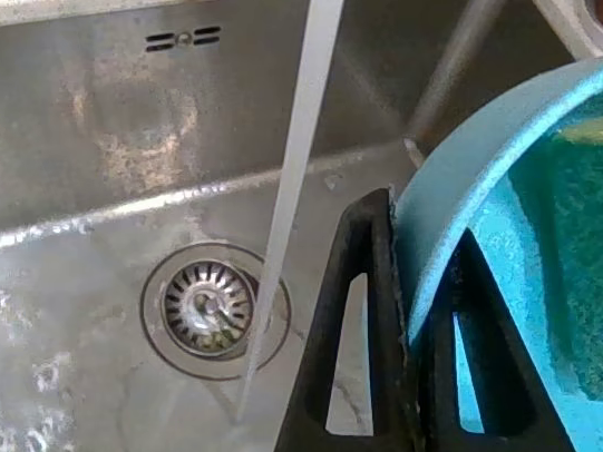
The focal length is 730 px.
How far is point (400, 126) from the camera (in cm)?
64.9
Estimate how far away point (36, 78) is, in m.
0.429
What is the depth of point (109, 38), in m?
0.427
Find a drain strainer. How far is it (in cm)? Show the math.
Position in the image: (200, 288)
Edge pixels: (195, 375), (204, 243)
Size in pixels = √((204 - 195)² + (375 - 243)²) = 132 px
True size ≈ 10.9 cm
Depth = focal length × true size / size in pixels = 730 × 10.9 / 132 = 60.3 cm
